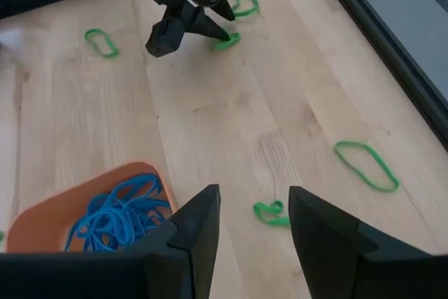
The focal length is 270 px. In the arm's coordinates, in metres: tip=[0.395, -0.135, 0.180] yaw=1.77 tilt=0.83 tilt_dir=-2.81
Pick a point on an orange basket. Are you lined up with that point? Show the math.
Orange basket: at (39, 231)
Where the gripper would land if lowered vertically: (268, 250)
Error right in the picture ≈ -0.228 m
Error up in the picture ≈ 0.014 m
Picture right, in the arm's axes = (cos(yaw), sin(yaw)) = (cos(1.77), sin(1.77)) = (-0.198, 0.980)
Picture up, in the arm's axes = (-sin(yaw), cos(yaw)) = (-0.980, -0.198)
Move = error right · picture right + error up · picture up = -0.228 · (-0.198, 0.980) + 0.014 · (-0.980, -0.198) = (0.031, -0.226) m
Goal = tip + move = (0.395, -0.135) + (0.031, -0.226) = (0.426, -0.361) m
Distance to move = √(0.031² + (-0.226)²) = 0.228 m
Lined up (within 0.02 m)? 0.228 ≥ 0.02, so no
